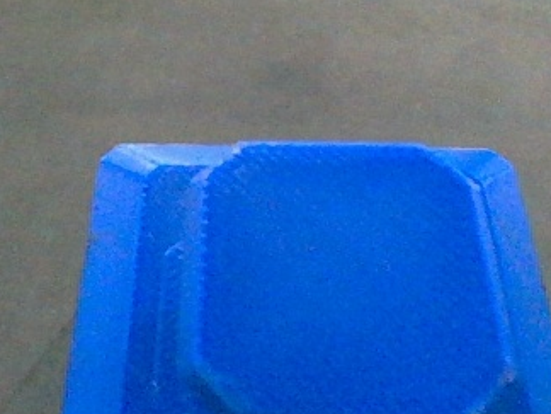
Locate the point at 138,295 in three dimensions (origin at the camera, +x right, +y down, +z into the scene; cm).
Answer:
(-1.3, 0.8, 6.6)

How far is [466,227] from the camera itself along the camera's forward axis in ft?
0.23

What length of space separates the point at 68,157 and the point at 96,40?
0.26m

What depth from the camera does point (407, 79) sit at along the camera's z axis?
0.75m

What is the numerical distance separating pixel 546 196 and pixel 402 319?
53.9 cm

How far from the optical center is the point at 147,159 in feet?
0.24

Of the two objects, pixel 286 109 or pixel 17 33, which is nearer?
pixel 286 109

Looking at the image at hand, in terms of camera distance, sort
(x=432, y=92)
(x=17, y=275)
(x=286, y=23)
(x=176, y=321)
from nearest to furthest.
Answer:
(x=176, y=321) < (x=17, y=275) < (x=432, y=92) < (x=286, y=23)

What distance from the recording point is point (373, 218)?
2.77 inches

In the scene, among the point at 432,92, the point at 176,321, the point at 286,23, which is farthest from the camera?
the point at 286,23

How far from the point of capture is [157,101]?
65.3cm

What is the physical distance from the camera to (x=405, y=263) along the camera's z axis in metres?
0.07

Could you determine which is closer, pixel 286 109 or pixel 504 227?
pixel 504 227

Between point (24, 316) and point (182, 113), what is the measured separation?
0.28m

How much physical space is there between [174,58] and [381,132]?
0.25 metres

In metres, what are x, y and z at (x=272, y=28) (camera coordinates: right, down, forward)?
(-0.003, -0.223, 0.845)

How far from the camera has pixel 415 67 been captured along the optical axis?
2.558 feet

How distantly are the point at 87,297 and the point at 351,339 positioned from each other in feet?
0.08

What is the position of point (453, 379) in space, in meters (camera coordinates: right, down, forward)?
(0.016, 0.015, 0.065)

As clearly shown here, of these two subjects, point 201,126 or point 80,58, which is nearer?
point 201,126

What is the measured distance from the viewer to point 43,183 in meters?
0.52

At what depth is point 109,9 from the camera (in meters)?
0.86
